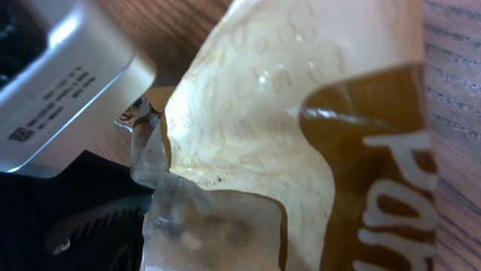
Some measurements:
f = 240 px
What is the lateral distance, with direction, from the gripper tips to the brown packet near (310, 141)? Answer in a sentence.
=> Relative to the jaws, the side-to-side position of the brown packet near (310, 141) is 1.2 inches right.
Given the gripper's current pointing direction, how far ahead of the fingertips is the brown packet near (310, 141)? Answer in a sentence.
=> The forward offset of the brown packet near (310, 141) from the gripper's fingertips along the gripper's axis is 0.8 inches.
